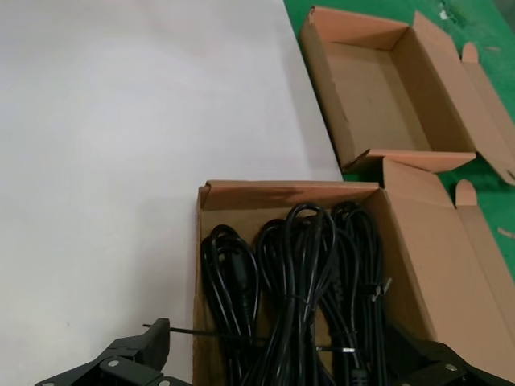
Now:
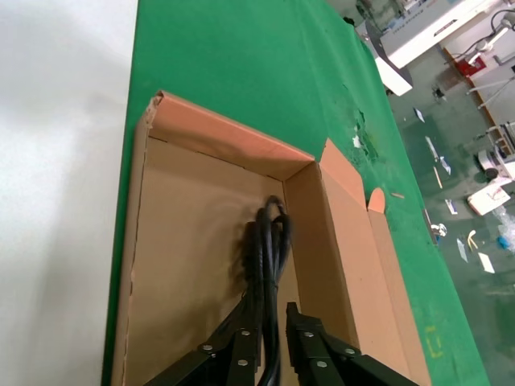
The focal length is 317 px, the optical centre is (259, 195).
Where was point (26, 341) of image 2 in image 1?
[297, 119]
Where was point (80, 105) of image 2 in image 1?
[273, 28]
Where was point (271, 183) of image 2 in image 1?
[381, 53]
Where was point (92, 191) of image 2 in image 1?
[294, 65]
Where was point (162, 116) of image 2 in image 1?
[315, 20]
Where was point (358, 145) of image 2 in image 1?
[445, 17]
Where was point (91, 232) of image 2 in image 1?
[301, 81]
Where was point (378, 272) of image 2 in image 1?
[477, 99]
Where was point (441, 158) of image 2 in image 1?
out of view
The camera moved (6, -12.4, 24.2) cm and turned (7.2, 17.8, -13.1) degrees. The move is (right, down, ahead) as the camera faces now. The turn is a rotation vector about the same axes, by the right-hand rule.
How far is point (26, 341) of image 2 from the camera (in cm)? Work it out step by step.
In image 1: (297, 119)
Lens distortion: small
With the camera's turn undone = (297, 119) rotated by (-7.2, -17.8, 13.1) degrees = (210, 159)
Disparity in x = 210 - 26 = 184 px
Pixels from centre = 210 - 259 = -49 px
Depth = (focal length * move right - pixels from centre * move ahead) / disparity = (317 * 6 - (-49) * 24.2) / 184 = (1902 - (-1185.8)) / 184 = 3087.8 / 184 = 16.8 cm
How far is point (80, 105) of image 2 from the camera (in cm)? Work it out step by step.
In image 1: (273, 28)
Lens distortion: small
With the camera's turn undone = (273, 28) rotated by (-7.2, -17.8, 13.1) degrees = (208, 70)
Disparity in x = 208 - 80 = 128 px
Pixels from centre = 208 - 259 = -51 px
Depth = (focal length * move right - pixels from centre * move ahead) / disparity = (317 * 6 - (-51) * 24.2) / 128 = (1902 - (-1234.2)) / 128 = 3136.2 / 128 = 24.5 cm
